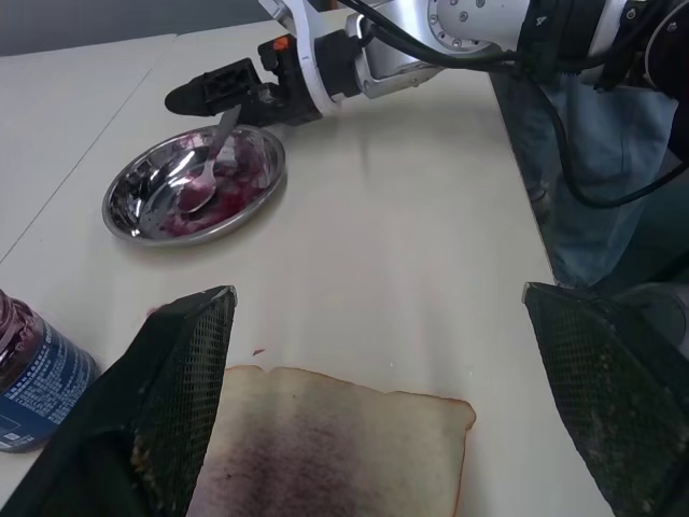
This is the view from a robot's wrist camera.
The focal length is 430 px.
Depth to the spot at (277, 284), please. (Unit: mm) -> Approximately 260 mm
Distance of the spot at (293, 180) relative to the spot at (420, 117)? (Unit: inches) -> Approximately 4.8 in
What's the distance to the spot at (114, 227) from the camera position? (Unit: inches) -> Approximately 11.3 in
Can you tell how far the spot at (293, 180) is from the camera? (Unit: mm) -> Approximately 324 mm
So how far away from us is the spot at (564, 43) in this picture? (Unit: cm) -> Approximately 24.6 cm
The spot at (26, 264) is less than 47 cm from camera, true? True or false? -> True
